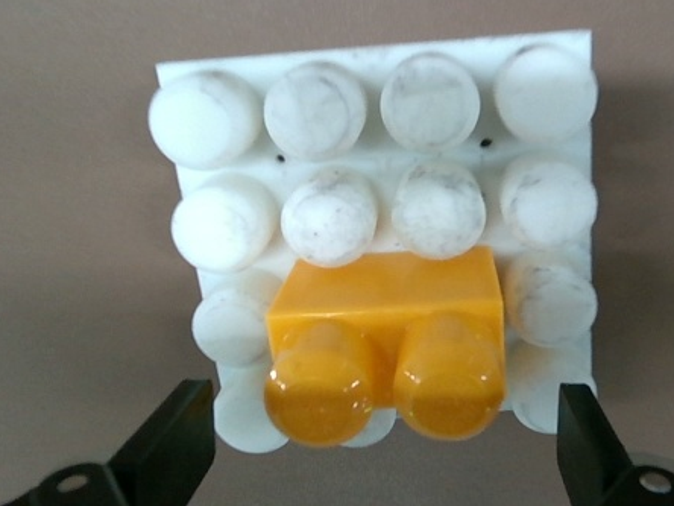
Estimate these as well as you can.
What vertical jog, in the gripper's own frame, puts the fingertips in line with the block at [386, 339]?
Answer: 0.8 inches up
